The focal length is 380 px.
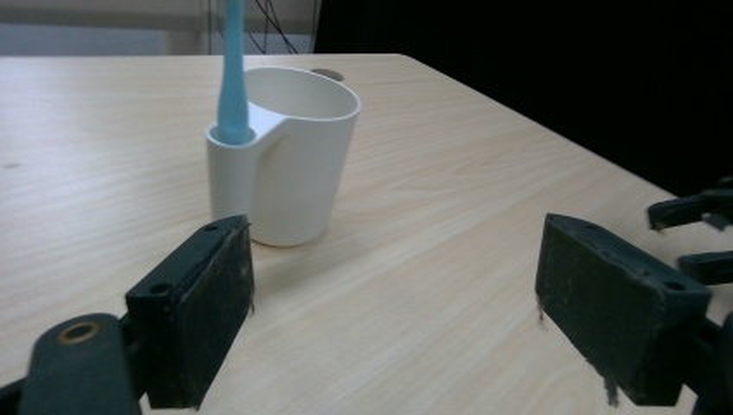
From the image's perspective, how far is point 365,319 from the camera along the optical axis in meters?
0.22

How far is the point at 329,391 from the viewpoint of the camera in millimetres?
184

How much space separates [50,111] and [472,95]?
54.9cm

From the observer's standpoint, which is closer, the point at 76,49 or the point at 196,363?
the point at 196,363

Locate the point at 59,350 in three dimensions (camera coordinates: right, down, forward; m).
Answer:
(-0.047, 0.022, 0.057)

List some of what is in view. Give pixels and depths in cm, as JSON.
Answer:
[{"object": "toothbrush", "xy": [232, 78], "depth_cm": 14.1}, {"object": "cup", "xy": [294, 156], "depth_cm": 20.4}]

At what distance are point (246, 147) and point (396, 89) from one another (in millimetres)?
439

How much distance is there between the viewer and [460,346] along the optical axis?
22.4cm

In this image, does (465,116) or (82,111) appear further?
(465,116)

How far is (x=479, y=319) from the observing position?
0.24m

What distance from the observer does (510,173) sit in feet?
1.39

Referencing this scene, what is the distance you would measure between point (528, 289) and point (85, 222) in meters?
0.30

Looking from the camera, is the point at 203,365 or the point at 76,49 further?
the point at 76,49

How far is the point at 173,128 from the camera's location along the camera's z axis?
335 millimetres

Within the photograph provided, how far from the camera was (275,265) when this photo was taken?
0.24m

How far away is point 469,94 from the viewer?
62.5cm

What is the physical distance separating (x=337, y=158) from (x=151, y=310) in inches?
6.67

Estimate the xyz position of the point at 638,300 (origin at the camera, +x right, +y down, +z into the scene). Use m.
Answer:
(0.048, 0.016, 0.065)
